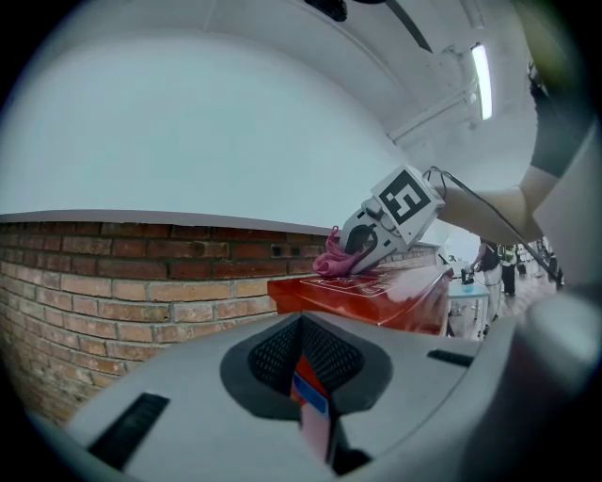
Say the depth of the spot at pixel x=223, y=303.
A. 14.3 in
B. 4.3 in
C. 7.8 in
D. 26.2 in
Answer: A.
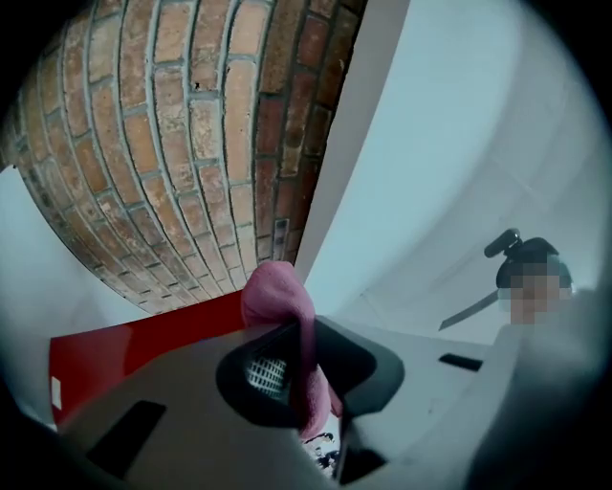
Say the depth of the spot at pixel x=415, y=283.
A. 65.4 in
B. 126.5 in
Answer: A.
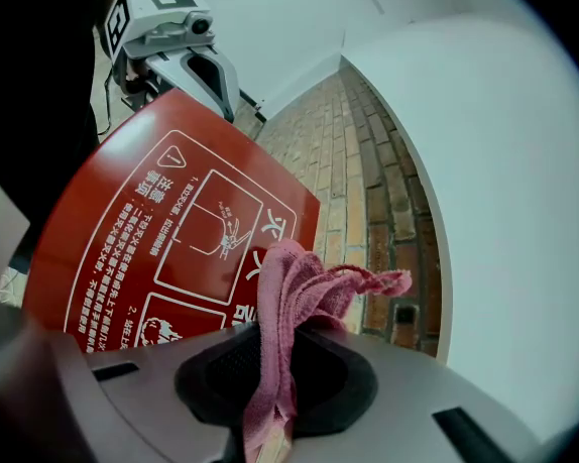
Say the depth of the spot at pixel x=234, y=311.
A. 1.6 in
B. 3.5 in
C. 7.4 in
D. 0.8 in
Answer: B.
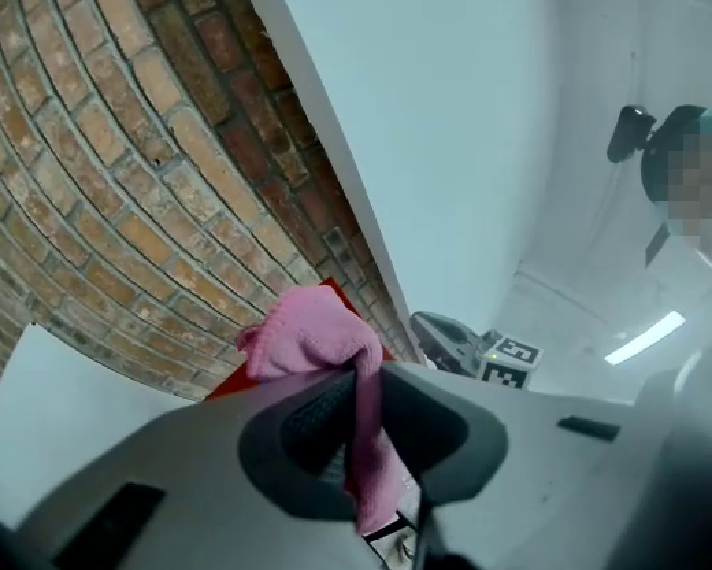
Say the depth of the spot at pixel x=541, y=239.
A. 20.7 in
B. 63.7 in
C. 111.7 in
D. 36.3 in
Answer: B.
